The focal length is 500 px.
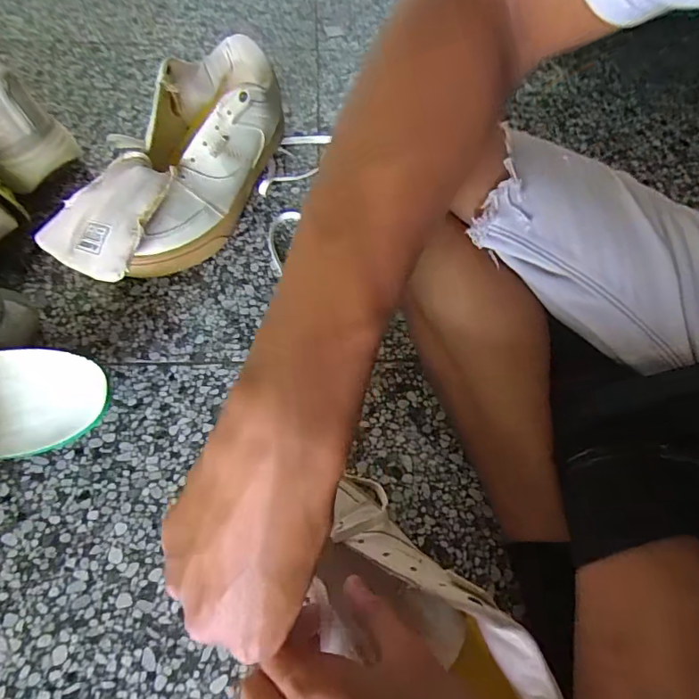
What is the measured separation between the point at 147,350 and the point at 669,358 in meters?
0.422

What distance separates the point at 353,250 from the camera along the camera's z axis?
21.4 centimetres

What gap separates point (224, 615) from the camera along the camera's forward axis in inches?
8.41

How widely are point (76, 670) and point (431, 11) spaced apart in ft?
1.507

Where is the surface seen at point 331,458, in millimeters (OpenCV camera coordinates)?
(-8, 45, 205)

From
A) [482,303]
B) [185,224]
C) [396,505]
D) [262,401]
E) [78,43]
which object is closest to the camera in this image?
[262,401]

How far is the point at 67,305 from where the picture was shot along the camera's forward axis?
0.483 meters

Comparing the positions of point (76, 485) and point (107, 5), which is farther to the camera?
point (107, 5)

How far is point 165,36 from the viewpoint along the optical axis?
0.706 m

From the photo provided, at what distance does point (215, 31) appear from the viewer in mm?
717

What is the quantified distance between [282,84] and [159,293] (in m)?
0.360

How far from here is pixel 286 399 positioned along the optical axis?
0.197 meters

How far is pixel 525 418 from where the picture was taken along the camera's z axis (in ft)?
1.139

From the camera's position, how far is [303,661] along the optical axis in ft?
0.745

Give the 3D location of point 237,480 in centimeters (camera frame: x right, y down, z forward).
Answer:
(-4.5, 5.3, 20.1)

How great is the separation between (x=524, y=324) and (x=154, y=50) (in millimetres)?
644

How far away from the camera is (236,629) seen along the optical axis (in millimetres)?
214

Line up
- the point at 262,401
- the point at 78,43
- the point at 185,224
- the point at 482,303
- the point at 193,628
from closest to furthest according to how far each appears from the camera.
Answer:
1. the point at 262,401
2. the point at 193,628
3. the point at 482,303
4. the point at 185,224
5. the point at 78,43

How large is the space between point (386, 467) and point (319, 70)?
1.797ft

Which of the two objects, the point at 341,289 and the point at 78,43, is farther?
the point at 78,43

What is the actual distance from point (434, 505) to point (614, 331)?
0.630 feet

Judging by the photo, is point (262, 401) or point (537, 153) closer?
point (262, 401)

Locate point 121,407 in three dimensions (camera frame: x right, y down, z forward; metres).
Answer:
(-0.199, 0.050, 0.436)
